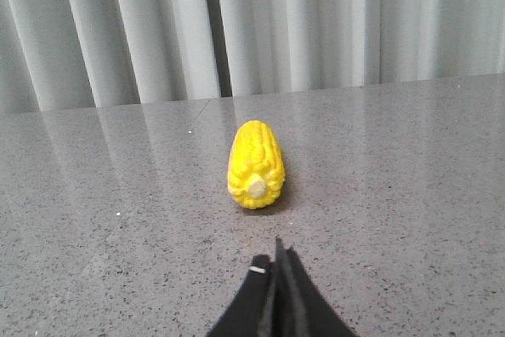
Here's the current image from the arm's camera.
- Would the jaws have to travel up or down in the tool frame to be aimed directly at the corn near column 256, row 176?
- down
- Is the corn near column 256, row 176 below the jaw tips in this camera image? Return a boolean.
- false
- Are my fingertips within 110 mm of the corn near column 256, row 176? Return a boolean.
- false
